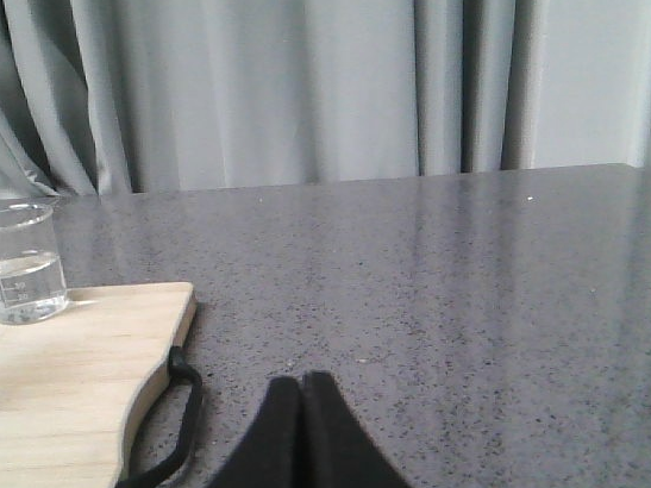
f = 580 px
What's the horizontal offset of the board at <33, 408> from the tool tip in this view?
left by 0.122m
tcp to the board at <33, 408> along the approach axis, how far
around 0.127m
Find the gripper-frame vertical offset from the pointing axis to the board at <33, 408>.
down by 0.085m
